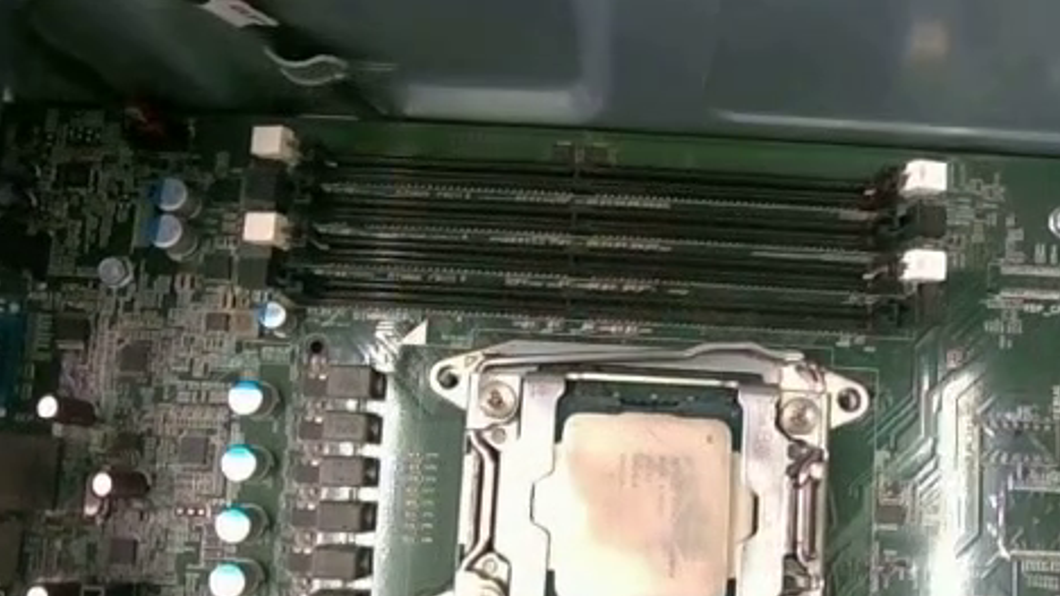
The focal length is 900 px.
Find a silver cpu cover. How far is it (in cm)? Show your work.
Position in the image: (642, 526)
Edge pixels: (463, 506), (823, 516)
Size in the image = √((823 - 463)² + (516 - 506)²) = 360 px
Actual size ≈ 8.2 cm
Distance from the camera = focal length · actual size / size in the image = 900 · 8.2 / 360 = 20.5 cm
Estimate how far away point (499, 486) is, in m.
0.20
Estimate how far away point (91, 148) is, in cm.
21.6
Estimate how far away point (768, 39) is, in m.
0.18
